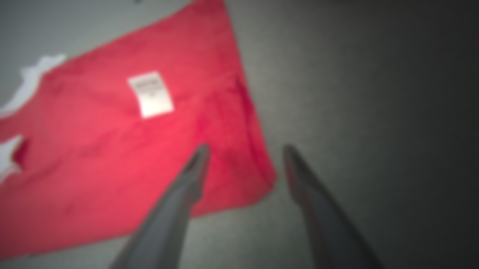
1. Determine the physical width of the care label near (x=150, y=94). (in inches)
1.0 inches
